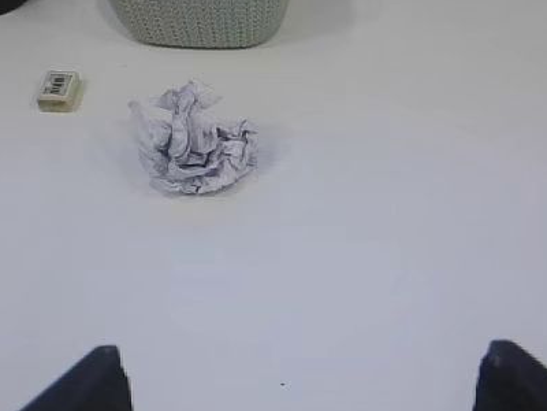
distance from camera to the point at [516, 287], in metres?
Approximately 0.386 metres
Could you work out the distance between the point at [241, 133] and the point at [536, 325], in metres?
Approximately 0.212 metres
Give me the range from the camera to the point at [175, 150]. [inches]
Approximately 16.2 inches
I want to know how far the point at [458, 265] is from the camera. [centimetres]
Approximately 39.7 centimetres
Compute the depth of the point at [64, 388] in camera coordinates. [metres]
Approximately 0.100 metres
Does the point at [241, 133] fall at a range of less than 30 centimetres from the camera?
Nope
